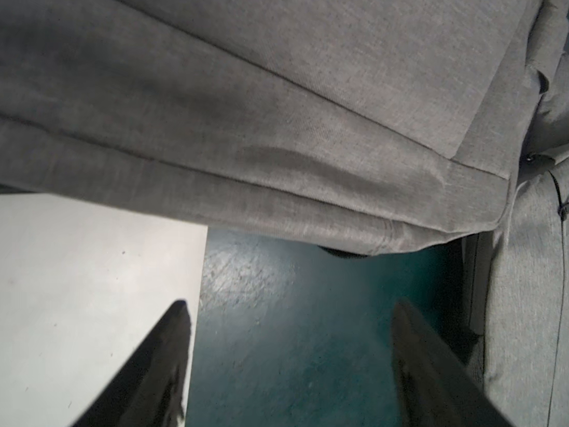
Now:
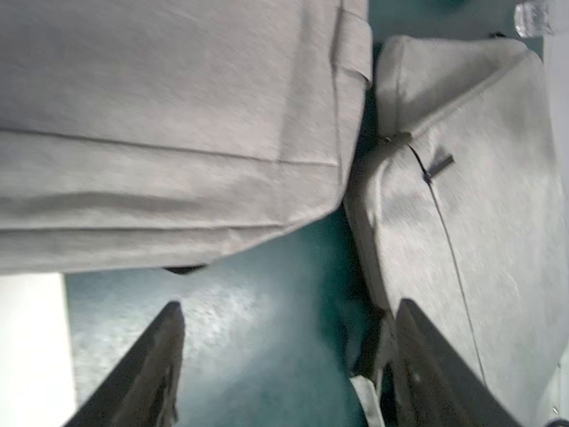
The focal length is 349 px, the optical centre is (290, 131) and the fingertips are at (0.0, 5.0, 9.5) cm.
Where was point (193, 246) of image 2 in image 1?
[376, 236]
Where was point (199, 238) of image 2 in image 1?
[381, 229]
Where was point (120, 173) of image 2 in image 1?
[327, 137]
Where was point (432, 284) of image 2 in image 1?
[535, 322]
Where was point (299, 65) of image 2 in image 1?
[505, 56]
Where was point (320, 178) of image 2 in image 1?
[492, 190]
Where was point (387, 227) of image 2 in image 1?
[512, 253]
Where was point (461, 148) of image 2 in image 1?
out of view
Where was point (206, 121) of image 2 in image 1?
[417, 99]
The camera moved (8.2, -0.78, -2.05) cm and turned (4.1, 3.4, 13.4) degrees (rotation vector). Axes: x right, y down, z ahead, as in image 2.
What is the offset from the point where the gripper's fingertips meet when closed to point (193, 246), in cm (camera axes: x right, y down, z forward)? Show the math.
Match in image 1: (376, 236)
Lens distortion: small
With the camera's turn undone = (376, 236) rotated by (-4.1, -3.4, -13.4) degrees = (381, 241)
Parallax in x = 381 - 193 = 188 px
Pixels from centre = 381 - 290 = 91 px
Depth = (focal length × move right - pixels from centre × move ahead) / parallax = (349 × 8.2 - 91 × (-2.05)) / 188 = (2861.8 - (-186.55)) / 188 = 3048.35 / 188 = 16.2 cm
Right of the camera ≈ -4.5 cm
Down from the camera ≈ 5.0 cm
From the fingertips = (right, down, depth) - fingertips = (-4.5, 5.0, 16.2) - (0.0, 5.0, 9.5) = (-4.5, 0.0, 6.7) cm
Is that point where the fingertips would close? no
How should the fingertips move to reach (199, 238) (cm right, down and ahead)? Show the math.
Match in image 1: (381, 229)
Lens distortion: small
With the camera's turn undone = (381, 229) rotated by (-4.1, -3.4, -13.4) degrees = (384, 233)
Parallax in x = 384 - 199 = 185 px
Pixels from centre = 384 - 290 = 94 px
Depth = (focal length × move right - pixels from centre × move ahead) / parallax = (349 × 8.2 - 94 × (-2.05)) / 185 = (2861.8 - (-192.7)) / 185 = 3054.5 / 185 = 16.5 cm
Right of the camera ≈ -4.3 cm
Down from the camera ≈ 4.7 cm
From the fingertips = (right, down, depth) - fingertips = (-4.3, 4.7, 16.5) - (0.0, 5.0, 9.5) = (-4.3, -0.3, 7.0) cm
Is that point where the fingertips would close? no
